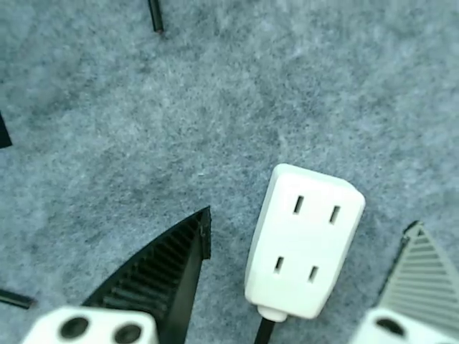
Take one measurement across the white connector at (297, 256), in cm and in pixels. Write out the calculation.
Real size: about 5.7 cm
Opposite edges: (278, 321), (323, 174)
Apparent size = sqrt((323 - 278)^2 + (321 - 174)^2) = 154 px
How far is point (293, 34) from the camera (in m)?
0.11
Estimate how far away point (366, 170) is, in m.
0.12
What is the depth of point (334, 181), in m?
0.11
